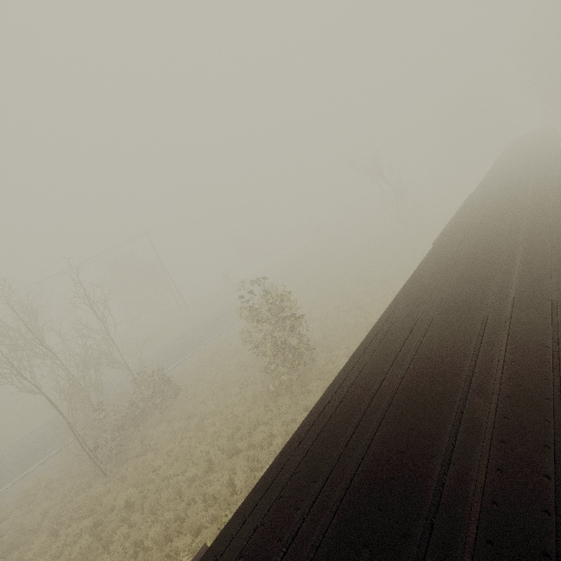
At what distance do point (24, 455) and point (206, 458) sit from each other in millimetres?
15636

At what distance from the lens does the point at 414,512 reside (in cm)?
262

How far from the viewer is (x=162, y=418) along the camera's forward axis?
15875 mm

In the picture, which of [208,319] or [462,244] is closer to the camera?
[462,244]

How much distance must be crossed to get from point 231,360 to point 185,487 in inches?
327

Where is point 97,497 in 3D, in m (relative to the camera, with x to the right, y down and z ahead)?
(-8.24, 9.78, 12.64)

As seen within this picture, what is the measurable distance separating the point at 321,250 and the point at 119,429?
3287 cm

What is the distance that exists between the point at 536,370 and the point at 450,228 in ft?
27.0

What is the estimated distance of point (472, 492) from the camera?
2619mm

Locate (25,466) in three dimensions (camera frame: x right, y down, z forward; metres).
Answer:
(-15.63, 11.43, 17.22)

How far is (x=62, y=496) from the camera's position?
1341 centimetres

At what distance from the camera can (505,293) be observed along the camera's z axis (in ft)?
17.2

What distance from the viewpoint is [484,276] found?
6.02 meters

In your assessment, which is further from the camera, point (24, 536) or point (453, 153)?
point (453, 153)

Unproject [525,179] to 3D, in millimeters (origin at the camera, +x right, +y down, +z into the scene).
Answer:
(10693, -4419, 12242)

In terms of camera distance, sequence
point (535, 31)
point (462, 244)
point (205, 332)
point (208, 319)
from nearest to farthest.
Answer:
1. point (462, 244)
2. point (205, 332)
3. point (208, 319)
4. point (535, 31)

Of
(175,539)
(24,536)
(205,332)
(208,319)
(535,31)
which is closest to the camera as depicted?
(175,539)

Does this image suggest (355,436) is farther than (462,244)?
No

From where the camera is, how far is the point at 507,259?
6.34 m

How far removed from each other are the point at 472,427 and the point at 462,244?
665 cm

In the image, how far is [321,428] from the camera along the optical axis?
13.5 ft
